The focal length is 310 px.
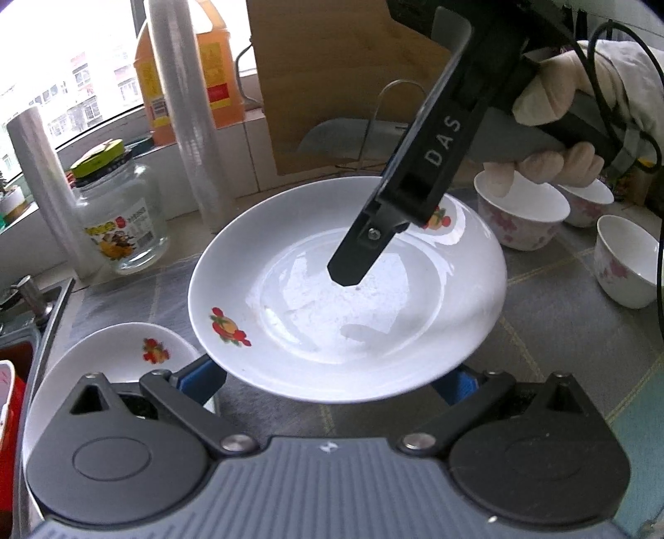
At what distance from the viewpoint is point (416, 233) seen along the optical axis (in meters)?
0.199

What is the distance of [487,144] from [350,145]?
0.707 feet

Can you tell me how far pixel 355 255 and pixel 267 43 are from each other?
0.972 ft

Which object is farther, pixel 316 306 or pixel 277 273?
pixel 277 273

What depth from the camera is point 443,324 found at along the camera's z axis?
0.482 feet

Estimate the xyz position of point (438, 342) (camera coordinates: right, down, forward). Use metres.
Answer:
(0.051, 0.030, 0.136)

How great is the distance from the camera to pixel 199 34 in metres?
0.281

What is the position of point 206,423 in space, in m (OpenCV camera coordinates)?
(-0.031, 0.037, 0.068)

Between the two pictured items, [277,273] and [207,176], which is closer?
[277,273]

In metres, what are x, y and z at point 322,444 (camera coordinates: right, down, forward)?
(-0.002, 0.036, 0.061)

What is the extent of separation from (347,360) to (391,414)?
0.064 m

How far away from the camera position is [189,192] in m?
0.401

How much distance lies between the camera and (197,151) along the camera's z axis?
30.0 cm

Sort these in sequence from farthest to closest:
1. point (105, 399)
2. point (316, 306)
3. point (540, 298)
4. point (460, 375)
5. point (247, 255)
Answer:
point (540, 298), point (247, 255), point (316, 306), point (460, 375), point (105, 399)

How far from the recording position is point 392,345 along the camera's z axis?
15.4cm

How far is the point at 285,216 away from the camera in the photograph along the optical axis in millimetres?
220

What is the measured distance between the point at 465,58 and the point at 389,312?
135 mm

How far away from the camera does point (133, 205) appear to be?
0.289 m

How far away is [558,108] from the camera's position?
10.7 cm

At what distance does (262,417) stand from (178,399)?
125mm

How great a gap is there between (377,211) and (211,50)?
0.360 meters

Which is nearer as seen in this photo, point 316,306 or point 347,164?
point 316,306

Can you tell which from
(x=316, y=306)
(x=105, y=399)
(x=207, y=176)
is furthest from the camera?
(x=207, y=176)
